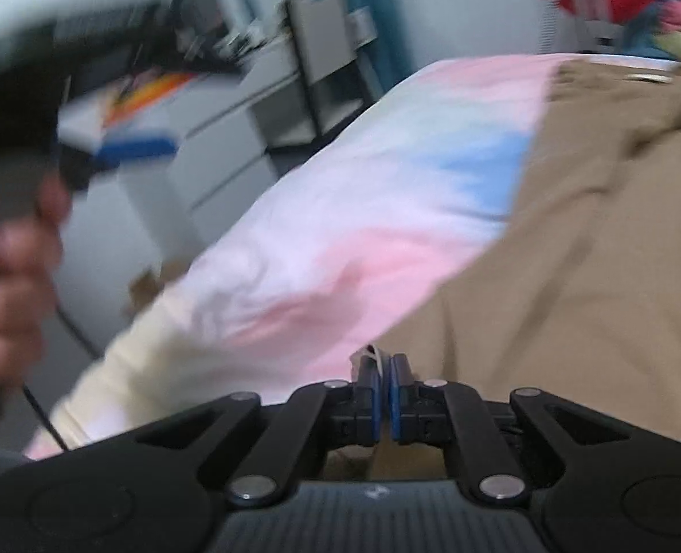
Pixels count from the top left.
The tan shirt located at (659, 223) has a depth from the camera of 9 in.
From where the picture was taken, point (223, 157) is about 47 in away.
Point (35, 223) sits 6 in from the camera.
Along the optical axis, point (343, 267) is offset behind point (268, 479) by 11 in.
